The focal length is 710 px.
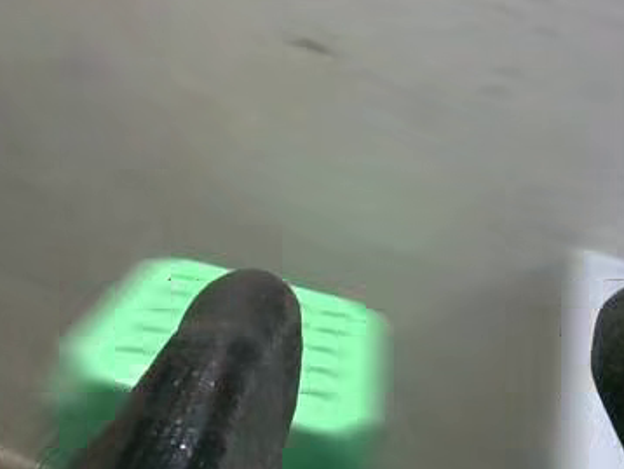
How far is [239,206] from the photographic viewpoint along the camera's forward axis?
901mm

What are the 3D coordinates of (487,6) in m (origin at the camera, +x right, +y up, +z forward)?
(0.200, 0.261, 0.793)

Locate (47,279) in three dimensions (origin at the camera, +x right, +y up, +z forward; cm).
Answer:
(-35.3, -6.2, 100.4)

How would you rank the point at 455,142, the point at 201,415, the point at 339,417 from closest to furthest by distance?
the point at 201,415, the point at 339,417, the point at 455,142

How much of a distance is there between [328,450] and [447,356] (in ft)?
1.014

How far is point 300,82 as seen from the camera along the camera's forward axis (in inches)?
33.61

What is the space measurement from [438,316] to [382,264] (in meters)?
0.094

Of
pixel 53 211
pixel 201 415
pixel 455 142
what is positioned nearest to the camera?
pixel 201 415

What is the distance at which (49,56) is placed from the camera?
0.928 m

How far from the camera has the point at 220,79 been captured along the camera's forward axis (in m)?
0.876

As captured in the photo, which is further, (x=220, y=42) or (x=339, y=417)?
(x=220, y=42)

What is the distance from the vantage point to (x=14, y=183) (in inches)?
38.72

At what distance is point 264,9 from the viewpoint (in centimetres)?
84.9

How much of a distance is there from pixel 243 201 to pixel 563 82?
412mm

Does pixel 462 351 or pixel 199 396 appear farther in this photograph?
pixel 462 351

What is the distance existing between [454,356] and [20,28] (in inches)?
26.62

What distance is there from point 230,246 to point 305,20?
0.962 ft

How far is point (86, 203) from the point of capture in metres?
0.958

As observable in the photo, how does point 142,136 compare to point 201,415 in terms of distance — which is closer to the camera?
point 201,415

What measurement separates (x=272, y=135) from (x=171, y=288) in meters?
0.242

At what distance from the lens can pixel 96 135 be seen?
932mm

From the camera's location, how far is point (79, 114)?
933mm

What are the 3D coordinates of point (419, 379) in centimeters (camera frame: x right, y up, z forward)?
(13.6, -18.2, 87.8)
